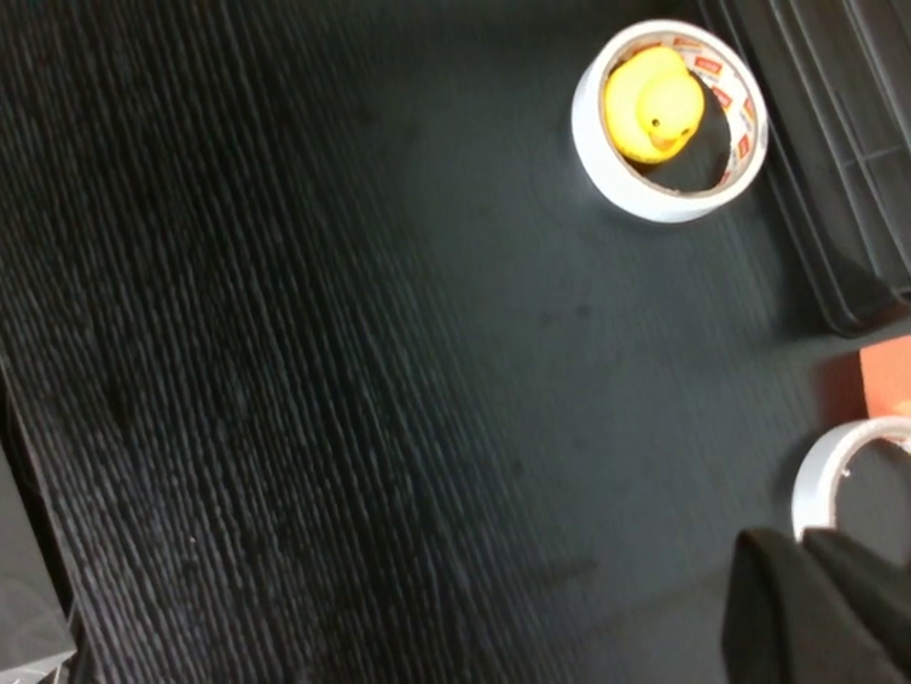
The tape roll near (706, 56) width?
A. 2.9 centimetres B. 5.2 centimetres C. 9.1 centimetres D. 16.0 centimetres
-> C
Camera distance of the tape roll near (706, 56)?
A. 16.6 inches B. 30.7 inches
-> A
